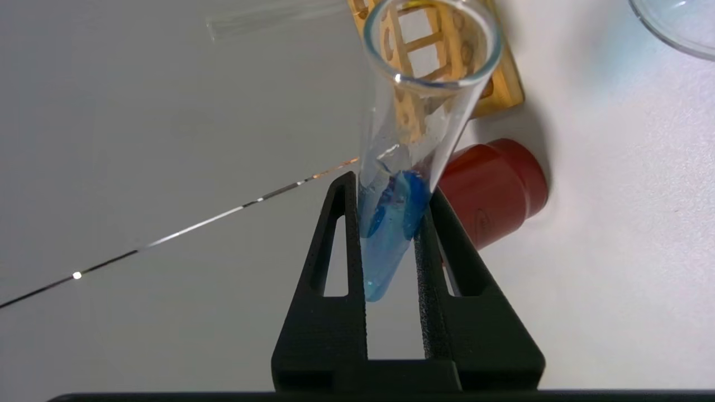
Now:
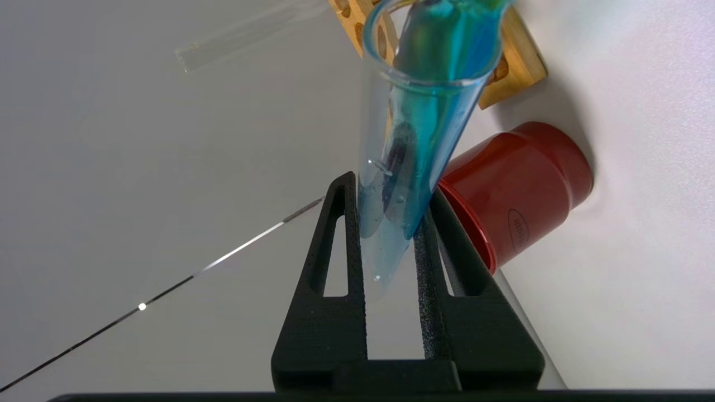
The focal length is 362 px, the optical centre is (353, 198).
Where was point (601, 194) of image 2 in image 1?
[553, 208]
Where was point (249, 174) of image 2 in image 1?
[235, 148]
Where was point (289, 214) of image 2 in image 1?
[268, 192]
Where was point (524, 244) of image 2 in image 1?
[485, 242]
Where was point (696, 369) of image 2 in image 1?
[603, 363]
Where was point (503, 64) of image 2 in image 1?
[489, 84]
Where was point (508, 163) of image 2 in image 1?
[481, 170]
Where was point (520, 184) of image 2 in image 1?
[489, 190]
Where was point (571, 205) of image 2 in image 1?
[527, 214]
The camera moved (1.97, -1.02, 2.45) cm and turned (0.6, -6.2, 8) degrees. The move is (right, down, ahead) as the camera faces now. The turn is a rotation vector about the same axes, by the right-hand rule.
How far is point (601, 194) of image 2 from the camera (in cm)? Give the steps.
Same point in image 1: (553, 208)
Lens distortion: small
Without the rotation = (553, 208) rotated by (-0.6, 6.2, -8) degrees = (607, 180)
Parallax in y = 180 − 194 = -14 px
Pixels from centre = 180 − 198 = -18 px
Depth = (focal length × move down − pixels from centre × move ahead) ÷ parallax = (362 × (-1.02) − (-18) × 2.45) ÷ (-14) = (-369.24 − (-44.1)) ÷ (-14) = -325.14 ÷ (-14) = 23.2 cm
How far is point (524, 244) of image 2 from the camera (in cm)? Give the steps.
Same point in image 1: (485, 242)
Lens distortion: small
Without the rotation = (485, 242) rotated by (-0.6, 6.2, -8) degrees = (537, 225)
Parallax in y = 225 − 244 = -19 px
Pixels from centre = 225 − 198 = 27 px
Depth = (focal length × move down − pixels from centre × move ahead) ÷ parallax = (362 × (-1.02) − 27 × 2.45) ÷ (-19) = (-369.24 − 66.15) ÷ (-19) = -435.39 ÷ (-19) = 22.9 cm
